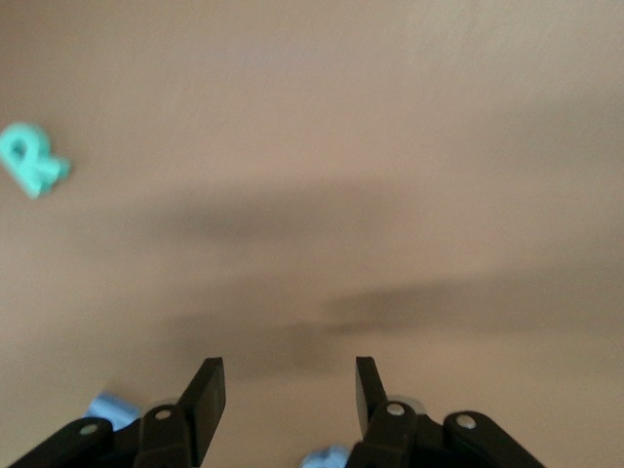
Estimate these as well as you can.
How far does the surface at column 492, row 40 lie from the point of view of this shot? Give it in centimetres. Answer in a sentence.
The surface at column 492, row 40 has a depth from the camera of 16.3 centimeters.
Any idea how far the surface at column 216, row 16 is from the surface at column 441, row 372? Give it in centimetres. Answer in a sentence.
The Euclidean distance from the surface at column 216, row 16 to the surface at column 441, row 372 measures 22.2 centimeters.
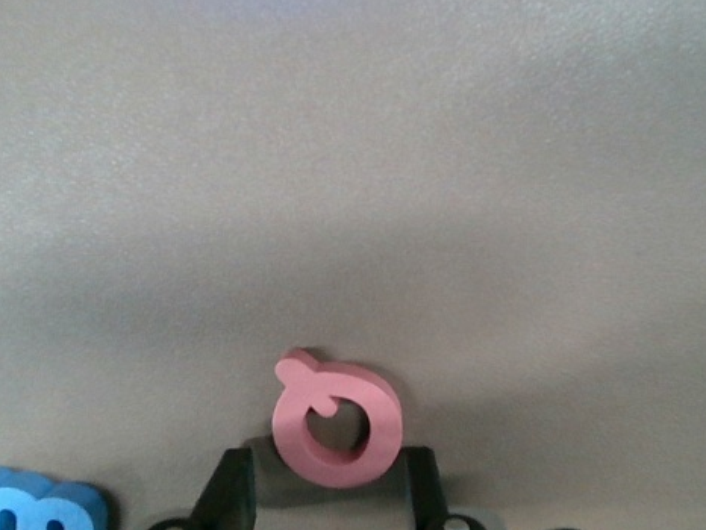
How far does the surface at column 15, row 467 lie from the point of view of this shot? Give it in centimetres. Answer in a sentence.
The surface at column 15, row 467 has a depth from the camera of 16.9 centimeters.
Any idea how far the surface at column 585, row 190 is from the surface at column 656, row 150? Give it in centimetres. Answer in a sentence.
The Euclidean distance from the surface at column 585, row 190 to the surface at column 656, row 150 measures 1.8 centimeters.
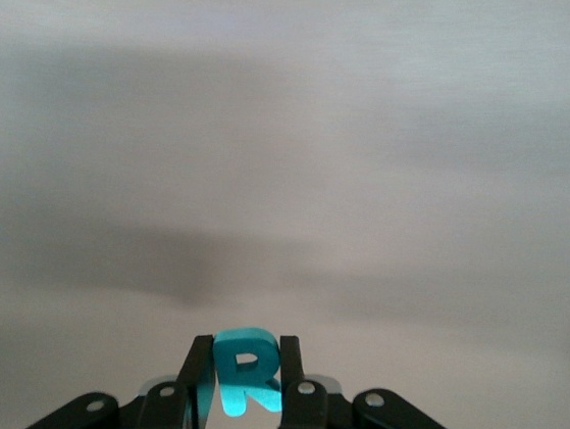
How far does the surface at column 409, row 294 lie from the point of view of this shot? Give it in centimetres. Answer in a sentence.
The surface at column 409, row 294 has a depth from the camera of 23.7 centimeters.
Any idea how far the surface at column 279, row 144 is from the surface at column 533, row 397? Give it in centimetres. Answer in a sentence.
The Euclidean distance from the surface at column 279, row 144 to the surface at column 533, row 397 measures 24.0 centimeters.
